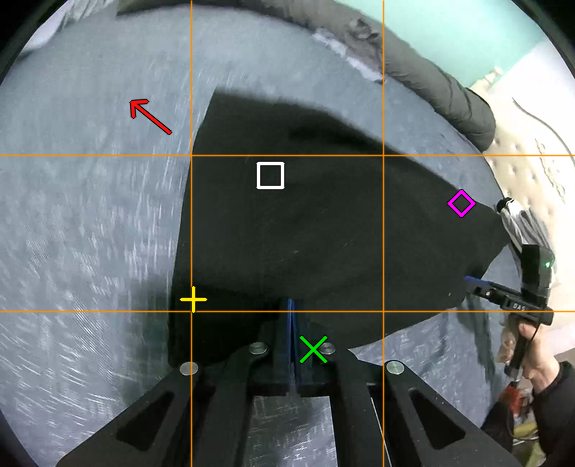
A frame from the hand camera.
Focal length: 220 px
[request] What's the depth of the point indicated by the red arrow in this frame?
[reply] 13.7 cm
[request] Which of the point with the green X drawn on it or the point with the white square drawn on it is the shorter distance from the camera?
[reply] the point with the green X drawn on it
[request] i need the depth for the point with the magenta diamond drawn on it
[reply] 32.1 cm
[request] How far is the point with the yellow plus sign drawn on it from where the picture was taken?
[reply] 11.4 cm
